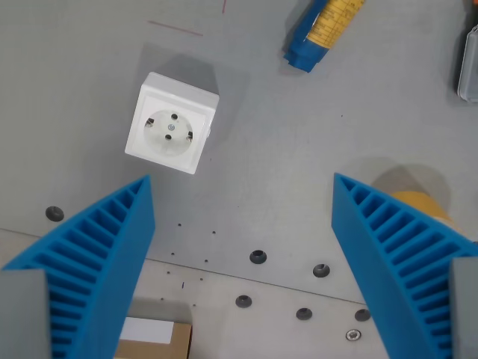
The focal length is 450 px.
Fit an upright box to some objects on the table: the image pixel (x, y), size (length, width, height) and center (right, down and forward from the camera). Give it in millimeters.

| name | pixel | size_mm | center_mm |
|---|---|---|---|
| white power socket | [170, 126] | [65, 61, 50] | [-56, -49, 387] |

